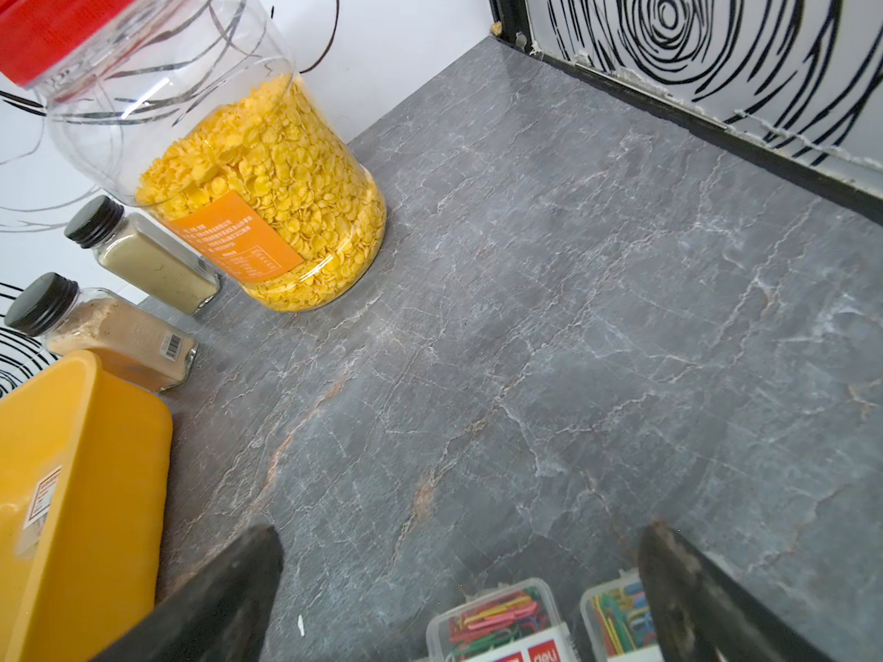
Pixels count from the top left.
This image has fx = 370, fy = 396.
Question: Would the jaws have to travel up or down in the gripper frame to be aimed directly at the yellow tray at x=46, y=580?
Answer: down

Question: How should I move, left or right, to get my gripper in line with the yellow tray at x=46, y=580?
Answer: left

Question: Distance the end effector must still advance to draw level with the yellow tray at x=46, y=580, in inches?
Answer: 1.6

